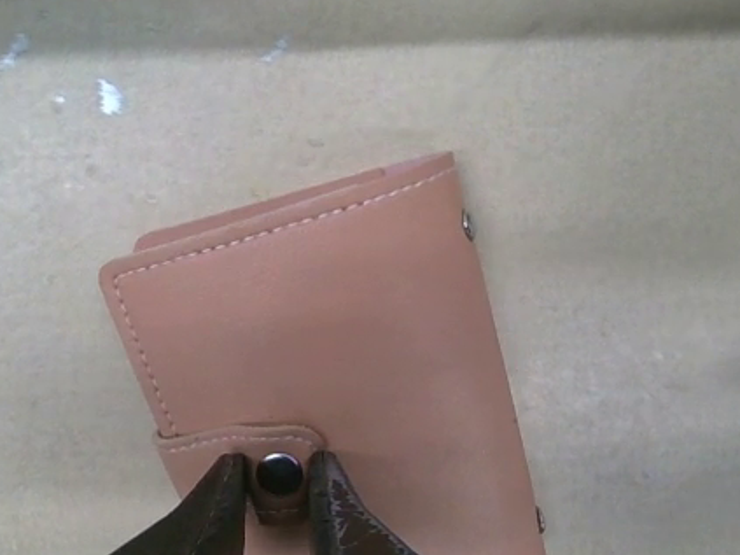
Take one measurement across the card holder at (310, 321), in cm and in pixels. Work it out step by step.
Actual size ≈ 7.8 cm
Edges: (164, 459), (504, 373)
Size in pixels = √((504 - 164)² + (459 - 373)²) = 351 px
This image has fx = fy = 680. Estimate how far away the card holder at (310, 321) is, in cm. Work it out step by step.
Distance from the camera = focal length · actual size / size in pixels = 680 · 7.8 / 351 = 15.1 cm
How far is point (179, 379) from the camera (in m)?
0.146
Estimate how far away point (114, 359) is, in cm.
16.3
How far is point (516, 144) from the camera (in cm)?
14.7
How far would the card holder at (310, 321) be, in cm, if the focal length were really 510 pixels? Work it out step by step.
Distance from the camera = focal length · actual size / size in pixels = 510 · 7.8 / 351 = 11.3 cm
